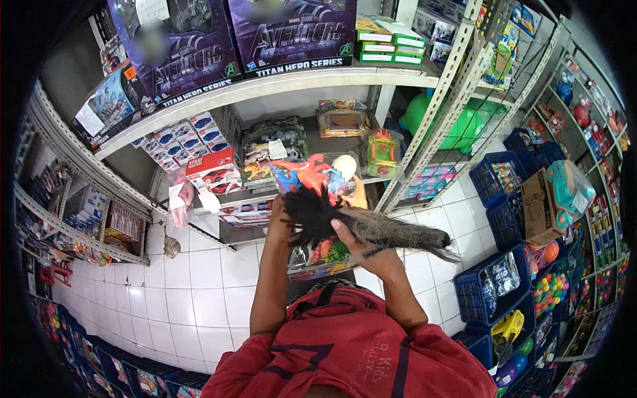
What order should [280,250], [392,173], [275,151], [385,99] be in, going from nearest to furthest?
1. [280,250]
2. [275,151]
3. [392,173]
4. [385,99]

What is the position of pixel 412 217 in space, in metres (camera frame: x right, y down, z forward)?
(0.686, 0.160, 1.498)

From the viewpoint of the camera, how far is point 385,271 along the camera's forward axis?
0.818 ft

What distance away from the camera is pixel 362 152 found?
782 millimetres

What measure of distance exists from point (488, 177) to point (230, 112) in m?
2.036

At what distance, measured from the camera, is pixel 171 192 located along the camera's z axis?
65.3 centimetres

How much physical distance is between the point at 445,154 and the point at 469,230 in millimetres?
1068

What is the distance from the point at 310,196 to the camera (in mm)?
334

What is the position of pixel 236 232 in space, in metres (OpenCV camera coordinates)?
(-0.584, 0.228, 1.236)

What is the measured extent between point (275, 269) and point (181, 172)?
66.3 centimetres

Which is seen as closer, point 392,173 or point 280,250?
point 280,250

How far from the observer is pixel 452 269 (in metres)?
1.294

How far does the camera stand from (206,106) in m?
0.318

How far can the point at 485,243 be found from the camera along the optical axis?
139.7 cm

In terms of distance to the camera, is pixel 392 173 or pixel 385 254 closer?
pixel 385 254

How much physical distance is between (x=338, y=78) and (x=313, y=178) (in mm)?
194

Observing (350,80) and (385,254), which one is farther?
(350,80)

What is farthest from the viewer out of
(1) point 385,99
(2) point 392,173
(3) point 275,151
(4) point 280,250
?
(1) point 385,99

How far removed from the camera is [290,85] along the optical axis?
1.076ft

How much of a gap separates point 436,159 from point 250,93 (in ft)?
2.877

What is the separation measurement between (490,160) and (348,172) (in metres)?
1.697

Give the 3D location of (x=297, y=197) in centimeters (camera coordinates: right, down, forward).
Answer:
(-4.5, 0.0, 32.8)

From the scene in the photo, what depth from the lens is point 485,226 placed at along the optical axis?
4.757ft
